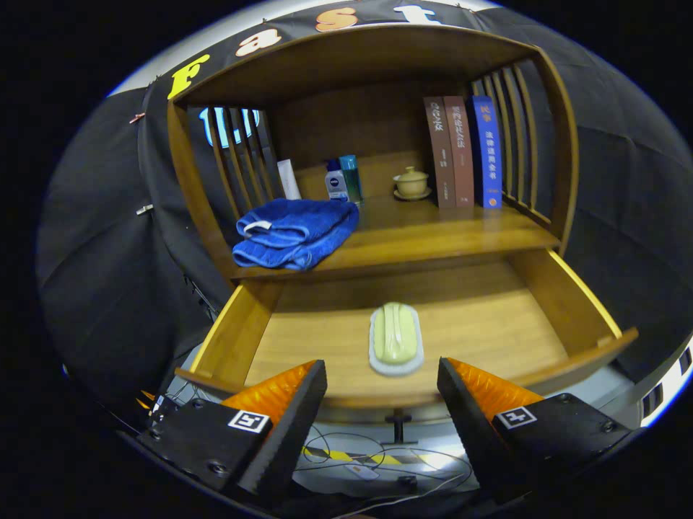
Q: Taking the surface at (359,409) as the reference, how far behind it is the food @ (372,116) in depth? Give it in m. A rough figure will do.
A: not visible
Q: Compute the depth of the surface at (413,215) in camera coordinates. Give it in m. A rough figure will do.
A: 0.42
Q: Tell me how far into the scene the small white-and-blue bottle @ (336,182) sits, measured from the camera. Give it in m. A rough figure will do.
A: 0.54
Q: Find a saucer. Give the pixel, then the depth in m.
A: (413,197), 0.49 m
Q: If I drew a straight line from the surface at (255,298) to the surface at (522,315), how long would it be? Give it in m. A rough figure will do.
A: 0.45
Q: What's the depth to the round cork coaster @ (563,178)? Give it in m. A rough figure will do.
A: round cork coaster not found
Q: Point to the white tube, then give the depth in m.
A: (289,180), 0.52 m
